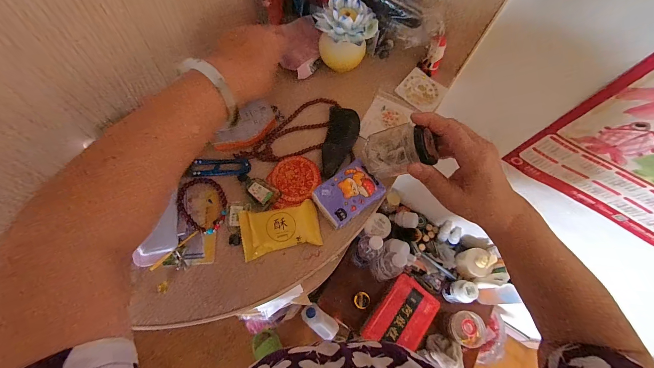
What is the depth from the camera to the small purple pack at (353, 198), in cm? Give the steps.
Edges: (322, 212), (372, 175)
Real size across the line of sight ≈ 7.4 cm
Size in pixels = √((372 - 322)² + (212 - 175)²) = 62 px
Focal length ≈ 270 px
Depth = focal length × real size / size in pixels = 270 × 7.4 / 62 = 32.2 cm
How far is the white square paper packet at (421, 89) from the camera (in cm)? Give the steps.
Edges: (403, 79), (439, 104)
Real size across the line of sight ≈ 6.7 cm
Size in pixels = √((439 - 403)² + (104 - 79)²) = 44 px
Depth = focal length × real size / size in pixels = 270 × 6.7 / 44 = 41.1 cm
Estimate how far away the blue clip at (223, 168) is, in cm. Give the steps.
Edges: (188, 168), (251, 167)
Real size across the line of sight ≈ 7.8 cm
Size in pixels = √((251 - 188)² + (168 - 167)²) = 63 px
Depth = focal length × real size / size in pixels = 270 × 7.8 / 63 = 33.4 cm
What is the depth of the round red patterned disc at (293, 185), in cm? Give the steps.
Edges: (267, 183), (319, 169)
Real size across the line of sight ≈ 6.7 cm
Size in pixels = √((319 - 267)² + (183 - 169)²) = 54 px
Depth = focal length × real size / size in pixels = 270 × 6.7 / 54 = 33.5 cm
